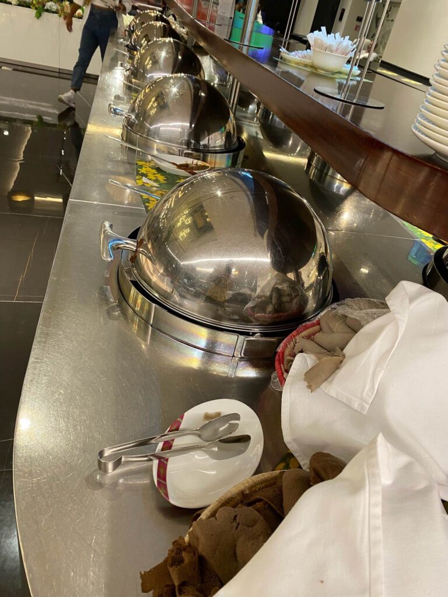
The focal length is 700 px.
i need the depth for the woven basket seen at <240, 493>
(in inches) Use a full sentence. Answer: The woven basket seen at <240, 493> sits 39.1 inches from the camera.
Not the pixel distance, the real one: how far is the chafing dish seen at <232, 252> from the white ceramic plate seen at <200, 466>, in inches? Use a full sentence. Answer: The real-world distance between the chafing dish seen at <232, 252> and the white ceramic plate seen at <200, 466> is approximately 16.7 inches.
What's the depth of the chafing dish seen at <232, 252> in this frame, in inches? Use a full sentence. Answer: The camera is separated from the chafing dish seen at <232, 252> by 52.8 inches.
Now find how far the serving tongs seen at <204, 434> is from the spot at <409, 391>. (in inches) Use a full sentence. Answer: The vector from the spot at <409, 391> to the serving tongs seen at <204, 434> has a length of 13.5 inches.
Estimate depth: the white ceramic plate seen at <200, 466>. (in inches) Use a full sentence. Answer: From the viewpoint of this photo, the white ceramic plate seen at <200, 466> is 44.1 inches away.
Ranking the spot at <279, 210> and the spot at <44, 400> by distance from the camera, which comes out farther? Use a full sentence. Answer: Given the spot at <279, 210> and the spot at <44, 400>, the farther one from the lens is the spot at <279, 210>.
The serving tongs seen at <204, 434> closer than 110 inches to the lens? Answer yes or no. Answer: yes
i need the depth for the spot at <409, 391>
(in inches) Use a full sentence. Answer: As far as I can tell, the spot at <409, 391> is 39.3 inches from the camera.
